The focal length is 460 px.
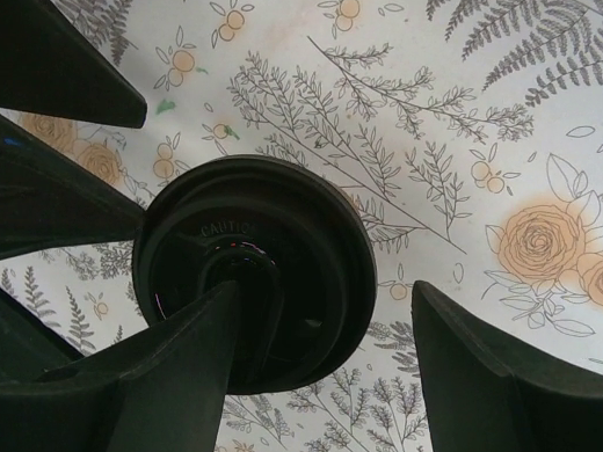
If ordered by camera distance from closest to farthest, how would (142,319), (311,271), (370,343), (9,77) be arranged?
(311,271), (9,77), (370,343), (142,319)

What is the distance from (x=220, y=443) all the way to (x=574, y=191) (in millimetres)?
256

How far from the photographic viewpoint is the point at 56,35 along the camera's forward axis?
162 mm

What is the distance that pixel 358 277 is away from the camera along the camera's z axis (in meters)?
0.152

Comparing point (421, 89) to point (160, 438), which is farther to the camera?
point (421, 89)

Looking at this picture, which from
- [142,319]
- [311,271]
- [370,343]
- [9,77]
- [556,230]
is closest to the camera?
[311,271]

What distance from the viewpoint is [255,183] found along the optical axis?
0.492 feet

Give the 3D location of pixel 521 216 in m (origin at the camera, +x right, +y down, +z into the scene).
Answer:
(0.112, -0.005, 0.225)

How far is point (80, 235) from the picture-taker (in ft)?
0.482

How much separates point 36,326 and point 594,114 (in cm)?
35.6

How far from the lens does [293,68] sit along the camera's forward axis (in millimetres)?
241

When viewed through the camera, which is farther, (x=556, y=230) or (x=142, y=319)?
(x=142, y=319)

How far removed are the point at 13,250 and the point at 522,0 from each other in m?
0.232

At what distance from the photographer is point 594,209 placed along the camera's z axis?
0.708 ft

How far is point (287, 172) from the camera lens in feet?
0.493

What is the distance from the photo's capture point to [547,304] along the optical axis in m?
0.229

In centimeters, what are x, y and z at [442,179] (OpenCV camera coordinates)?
(7.3, -2.4, 23.2)

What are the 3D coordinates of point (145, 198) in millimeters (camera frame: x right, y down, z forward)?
(-92, -16, 276)

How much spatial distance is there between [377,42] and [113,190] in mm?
151

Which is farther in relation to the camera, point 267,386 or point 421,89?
point 421,89

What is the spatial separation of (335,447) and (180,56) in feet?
0.807

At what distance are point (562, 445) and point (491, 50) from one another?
207mm

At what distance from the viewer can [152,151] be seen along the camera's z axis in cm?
26.9
